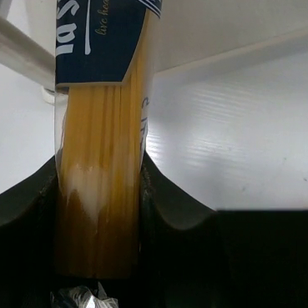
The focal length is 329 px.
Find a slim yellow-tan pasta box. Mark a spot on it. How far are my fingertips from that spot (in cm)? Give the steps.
Where the fingertips would meet: at (102, 149), depth ≈ 14.9 cm
Slim yellow-tan pasta box: at (99, 34), depth ≈ 11.5 cm
Ahead = object depth − fingertip depth = 11.5 − 14.9 = -3.4 cm
Right of the fingertips ≈ 0.0 cm
Down from the fingertips ≈ -4.4 cm
Distance = √(ahead² + right² + down²) = √((-3.4)² + 0.0² + (-4.4)²) = 5.6 cm
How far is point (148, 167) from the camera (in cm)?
11.2
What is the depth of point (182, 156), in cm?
30.4
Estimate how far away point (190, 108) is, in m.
0.310
